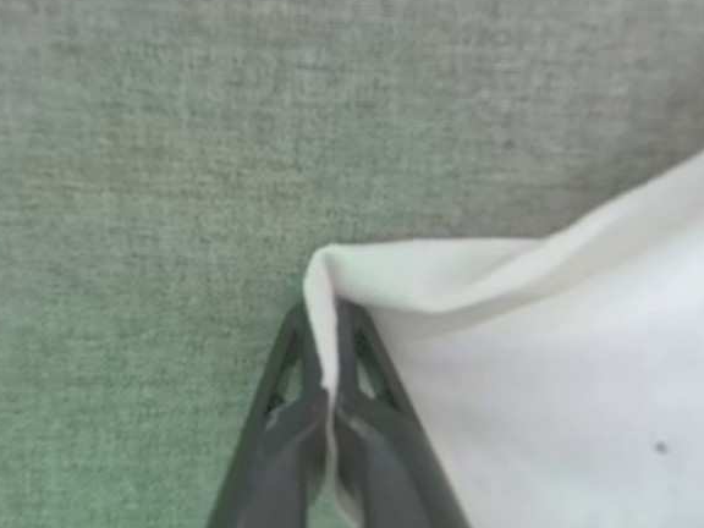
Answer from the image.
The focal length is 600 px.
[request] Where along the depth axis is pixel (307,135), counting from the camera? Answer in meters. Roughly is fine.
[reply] 0.09 meters
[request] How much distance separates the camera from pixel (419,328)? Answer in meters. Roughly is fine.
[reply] 0.09 meters
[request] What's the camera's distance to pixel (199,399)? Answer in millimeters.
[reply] 94 millimeters
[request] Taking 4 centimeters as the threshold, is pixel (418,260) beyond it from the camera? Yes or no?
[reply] Yes
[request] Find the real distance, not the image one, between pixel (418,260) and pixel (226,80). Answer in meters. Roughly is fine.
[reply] 0.04 meters
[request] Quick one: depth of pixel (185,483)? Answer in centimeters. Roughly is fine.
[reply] 10 centimeters
